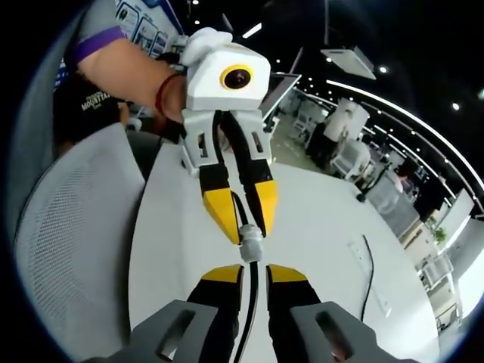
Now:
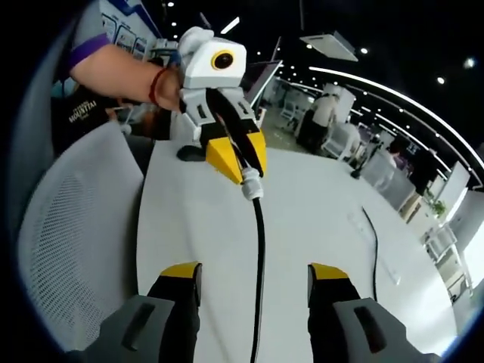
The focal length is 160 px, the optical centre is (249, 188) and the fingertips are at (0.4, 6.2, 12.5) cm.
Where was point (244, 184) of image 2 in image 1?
[242, 244]
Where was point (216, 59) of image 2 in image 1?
[227, 76]
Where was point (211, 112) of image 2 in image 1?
[215, 147]
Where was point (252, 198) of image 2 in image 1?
[249, 262]
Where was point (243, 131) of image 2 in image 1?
[252, 177]
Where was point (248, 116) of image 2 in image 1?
[261, 155]
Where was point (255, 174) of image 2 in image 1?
[256, 234]
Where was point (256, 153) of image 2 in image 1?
[262, 209]
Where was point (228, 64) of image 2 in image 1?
[243, 84]
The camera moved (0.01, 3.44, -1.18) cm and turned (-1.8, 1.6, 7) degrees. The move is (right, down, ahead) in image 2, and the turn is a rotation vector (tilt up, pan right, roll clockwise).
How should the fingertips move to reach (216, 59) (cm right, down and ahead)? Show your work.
In image 1: (227, 76)
Lens distortion: too large to triangulate
Estimated depth ≈ 13.2 cm
Right of the camera ≈ -3.6 cm
Down from the camera ≈ -14.3 cm
Offset = (right, down, depth) − fingertips = (-3.6, -14.3, 13.2) − (0.4, 6.2, 12.5) = (-4.0, -20.5, 0.7) cm
Would closing now pinch that exact spot? no
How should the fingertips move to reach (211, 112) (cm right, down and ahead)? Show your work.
In image 1: (215, 147)
Lens distortion: too large to triangulate
Estimated depth ≈ 15.6 cm
Right of the camera ≈ -4.1 cm
Down from the camera ≈ -8.2 cm
Offset = (right, down, depth) − fingertips = (-4.1, -8.2, 15.6) − (0.4, 6.2, 12.5) = (-4.5, -14.4, 3.1) cm
Would closing now pinch that exact spot? no
